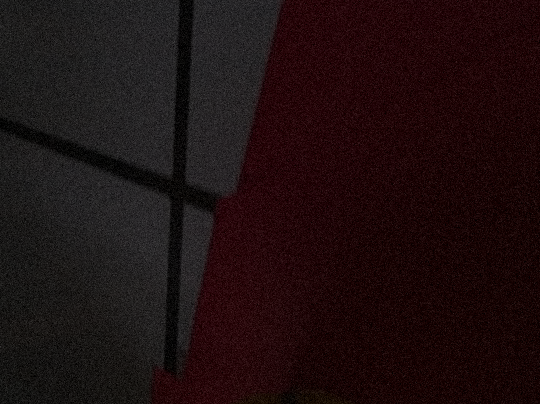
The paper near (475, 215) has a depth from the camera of 7.0 cm.
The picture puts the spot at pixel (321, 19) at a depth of 8.3 cm.
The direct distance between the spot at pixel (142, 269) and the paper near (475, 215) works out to 7.6 cm.
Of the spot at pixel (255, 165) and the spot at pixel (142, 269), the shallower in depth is the spot at pixel (255, 165).
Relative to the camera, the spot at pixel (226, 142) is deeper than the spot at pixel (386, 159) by 2.5 cm.
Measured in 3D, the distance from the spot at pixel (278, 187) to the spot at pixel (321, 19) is 2.5 cm.
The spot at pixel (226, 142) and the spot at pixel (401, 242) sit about 3.8 cm from each other.
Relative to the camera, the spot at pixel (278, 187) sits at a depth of 9.1 cm.
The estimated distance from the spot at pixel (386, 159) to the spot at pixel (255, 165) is 2.6 cm.
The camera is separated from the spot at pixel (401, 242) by 7.7 cm.
